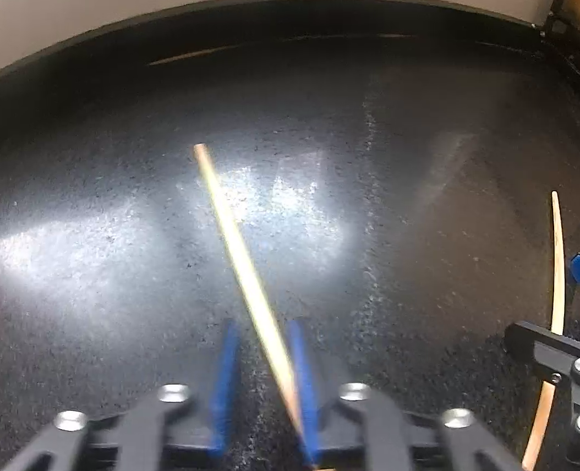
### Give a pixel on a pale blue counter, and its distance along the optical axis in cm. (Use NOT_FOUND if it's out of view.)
NOT_FOUND

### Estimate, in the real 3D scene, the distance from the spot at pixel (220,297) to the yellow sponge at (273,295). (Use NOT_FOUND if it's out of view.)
NOT_FOUND

